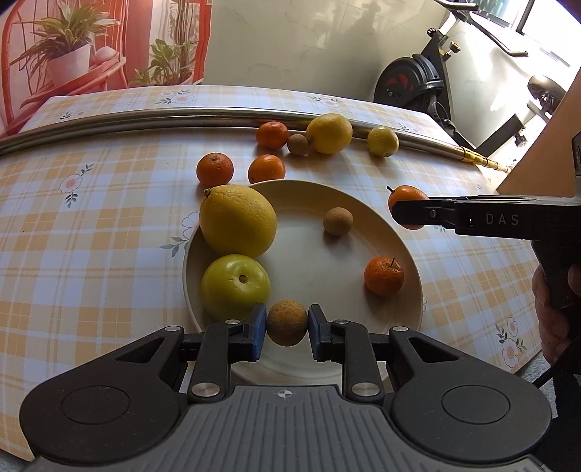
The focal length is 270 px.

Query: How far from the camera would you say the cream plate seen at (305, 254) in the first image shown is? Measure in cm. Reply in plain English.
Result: It's 24.4 cm away.
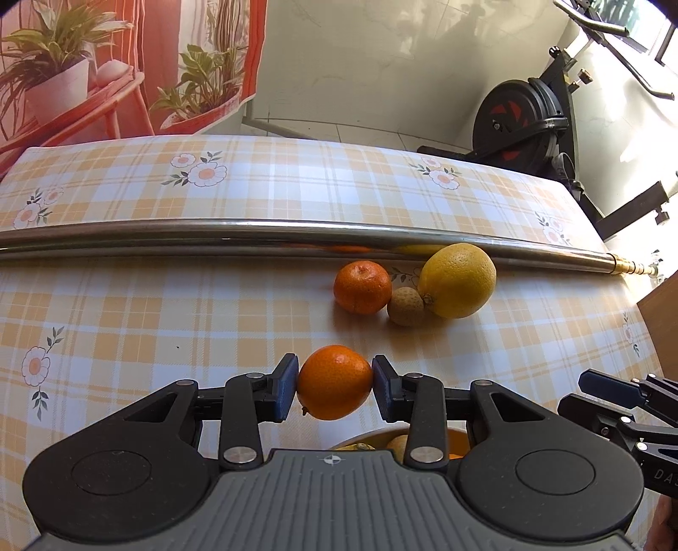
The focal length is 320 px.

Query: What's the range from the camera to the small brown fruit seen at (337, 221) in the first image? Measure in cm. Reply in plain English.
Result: The camera is 24.9 cm from the small brown fruit seen at (337, 221) in the first image.
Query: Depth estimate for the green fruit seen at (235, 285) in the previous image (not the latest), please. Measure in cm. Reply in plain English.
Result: Close to 16.6 cm.
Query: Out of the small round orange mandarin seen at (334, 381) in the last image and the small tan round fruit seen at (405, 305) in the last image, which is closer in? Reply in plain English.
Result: The small round orange mandarin is nearer.
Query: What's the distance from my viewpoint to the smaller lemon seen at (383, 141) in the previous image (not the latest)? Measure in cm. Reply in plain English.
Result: Somewhere near 34.9 cm.
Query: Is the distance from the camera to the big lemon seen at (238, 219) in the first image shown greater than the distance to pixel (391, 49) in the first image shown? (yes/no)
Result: No.
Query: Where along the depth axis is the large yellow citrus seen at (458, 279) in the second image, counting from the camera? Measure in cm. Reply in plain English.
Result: It's 20.8 cm away.
